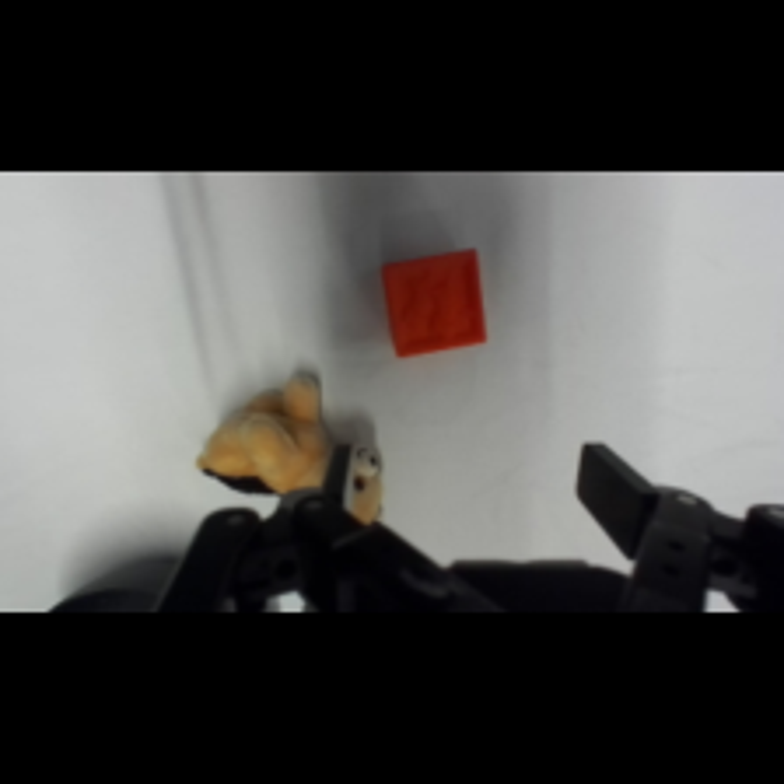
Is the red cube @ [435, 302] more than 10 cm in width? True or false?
False.
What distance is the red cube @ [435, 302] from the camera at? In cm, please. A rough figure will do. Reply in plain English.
The red cube @ [435, 302] sits about 25 cm away.
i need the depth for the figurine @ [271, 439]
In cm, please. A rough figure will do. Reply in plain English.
Depth: 25 cm.
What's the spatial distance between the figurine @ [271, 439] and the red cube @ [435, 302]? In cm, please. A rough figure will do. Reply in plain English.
~13 cm
